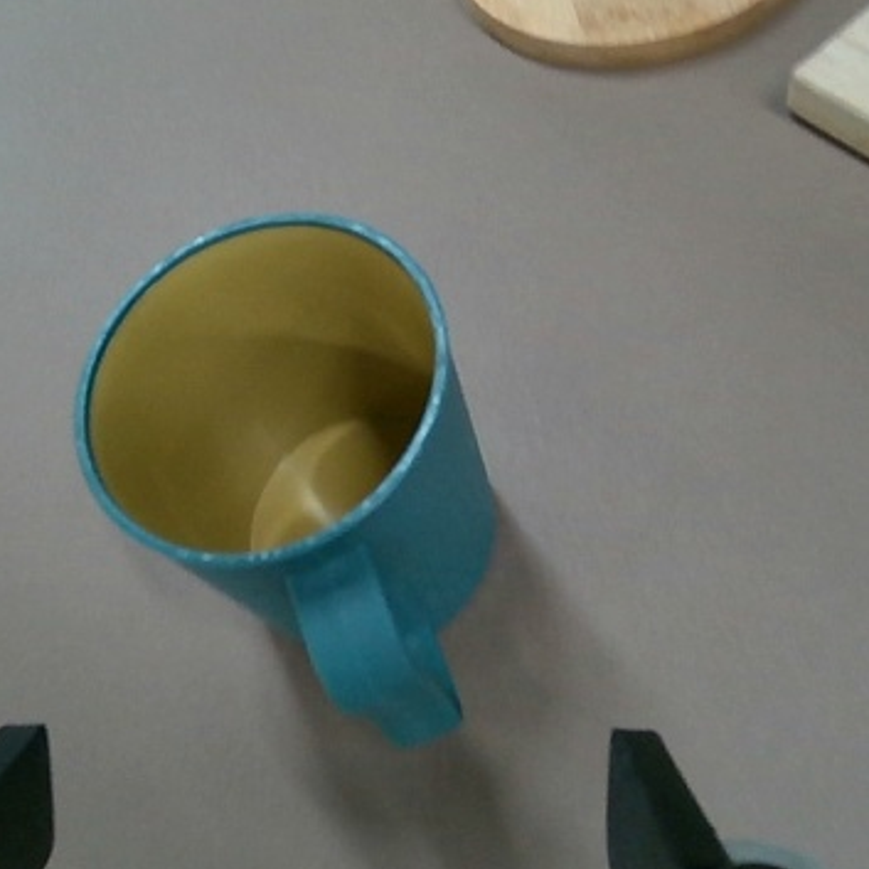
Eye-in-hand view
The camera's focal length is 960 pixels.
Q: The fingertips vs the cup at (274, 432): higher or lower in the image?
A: lower
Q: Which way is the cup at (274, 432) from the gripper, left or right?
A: left
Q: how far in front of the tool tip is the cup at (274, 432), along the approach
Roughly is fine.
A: 12 cm
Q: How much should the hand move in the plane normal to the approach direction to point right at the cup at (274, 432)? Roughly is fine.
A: left: 2 cm, up: 5 cm
